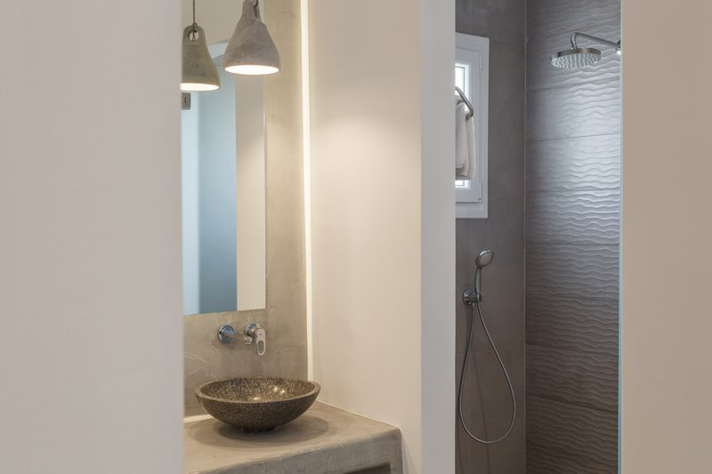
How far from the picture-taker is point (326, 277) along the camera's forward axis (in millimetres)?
2693

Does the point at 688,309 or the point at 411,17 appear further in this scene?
the point at 411,17

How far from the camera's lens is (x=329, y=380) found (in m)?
2.68

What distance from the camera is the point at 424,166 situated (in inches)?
88.1

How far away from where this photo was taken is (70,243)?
0.65 metres

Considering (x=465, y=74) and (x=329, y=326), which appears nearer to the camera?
(x=329, y=326)

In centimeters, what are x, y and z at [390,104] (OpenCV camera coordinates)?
(11, -44, 236)

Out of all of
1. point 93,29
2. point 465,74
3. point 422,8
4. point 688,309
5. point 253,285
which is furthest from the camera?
point 465,74

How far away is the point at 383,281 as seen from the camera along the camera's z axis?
241 cm

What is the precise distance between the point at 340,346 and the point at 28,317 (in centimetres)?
204

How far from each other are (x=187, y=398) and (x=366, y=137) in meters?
1.11

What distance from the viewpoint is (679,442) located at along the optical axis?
3.78ft

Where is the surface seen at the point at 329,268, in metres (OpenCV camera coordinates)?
(-0.10, 0.12, 2.67)

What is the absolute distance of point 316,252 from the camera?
9.01 ft

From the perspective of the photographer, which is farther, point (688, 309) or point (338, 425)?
point (338, 425)

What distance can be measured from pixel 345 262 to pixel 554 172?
1.65m

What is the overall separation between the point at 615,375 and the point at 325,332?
5.22ft

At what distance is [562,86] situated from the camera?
3707 mm

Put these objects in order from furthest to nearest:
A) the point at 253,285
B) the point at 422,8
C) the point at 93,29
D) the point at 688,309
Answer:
the point at 253,285 → the point at 422,8 → the point at 688,309 → the point at 93,29

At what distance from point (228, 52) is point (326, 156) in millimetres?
529

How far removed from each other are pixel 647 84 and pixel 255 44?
58.0 inches

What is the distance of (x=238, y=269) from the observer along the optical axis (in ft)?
8.64

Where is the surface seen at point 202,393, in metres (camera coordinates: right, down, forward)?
(-0.50, 0.52, 2.34)
